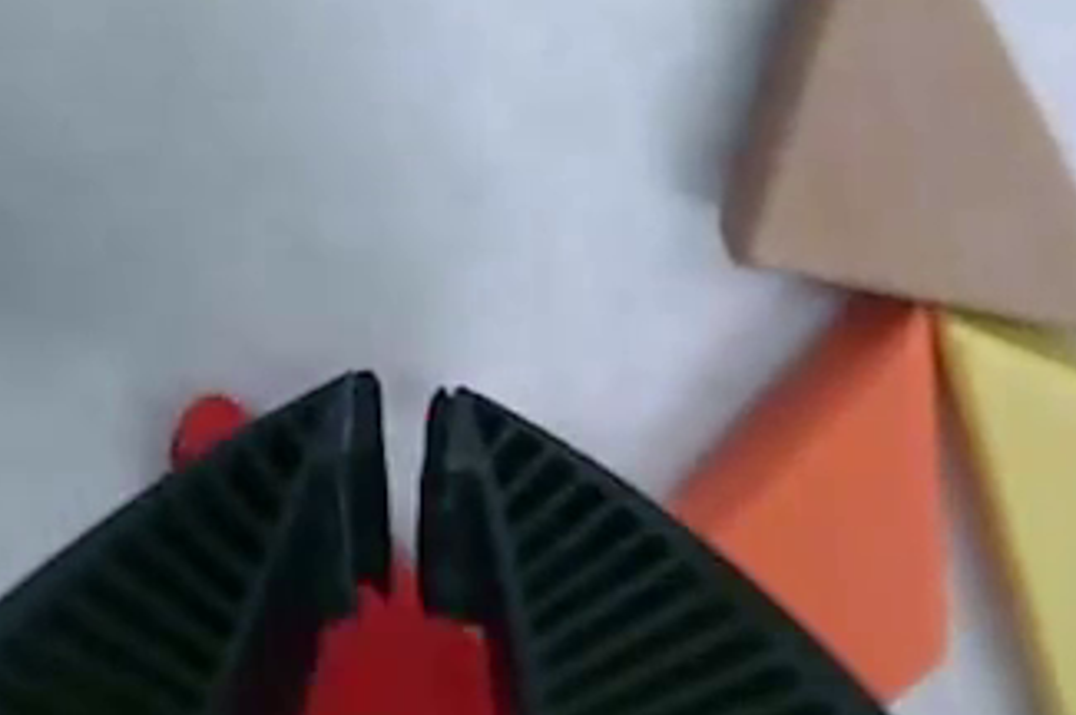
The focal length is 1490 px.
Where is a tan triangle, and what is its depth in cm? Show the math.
Location: (892, 110)
Edges: (722, 221), (1015, 67)
Size in pixels = sqrt((1015 - 722)**2 + (221 - 67)**2) = 331 px
Real size ~ 2.4 cm
Depth = focal length * real size / size in pixels = 1490 * 2.4 / 331 = 10.8 cm
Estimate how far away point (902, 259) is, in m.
0.112
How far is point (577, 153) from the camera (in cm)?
11.8
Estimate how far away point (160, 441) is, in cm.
13.4
